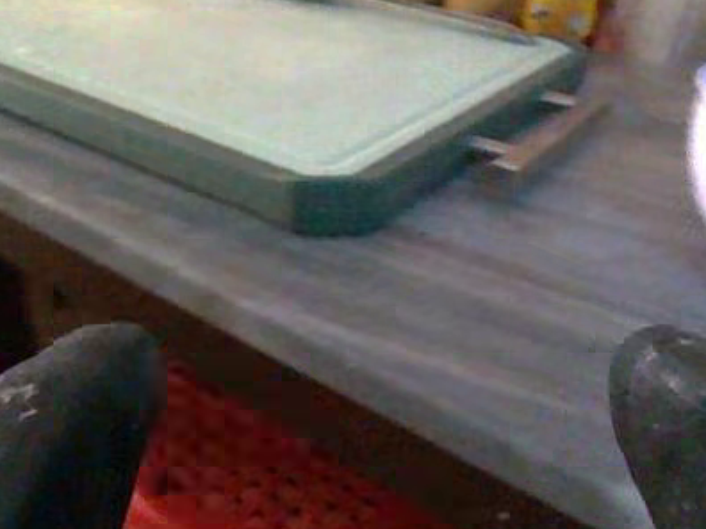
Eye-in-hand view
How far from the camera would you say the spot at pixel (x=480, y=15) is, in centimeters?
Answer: 53.8
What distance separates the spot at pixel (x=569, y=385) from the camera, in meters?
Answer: 0.218
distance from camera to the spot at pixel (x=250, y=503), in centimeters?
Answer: 47.7
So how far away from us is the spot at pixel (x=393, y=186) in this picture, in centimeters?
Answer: 28.2
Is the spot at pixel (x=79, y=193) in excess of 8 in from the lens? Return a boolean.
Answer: true
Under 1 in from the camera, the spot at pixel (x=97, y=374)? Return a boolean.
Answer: false
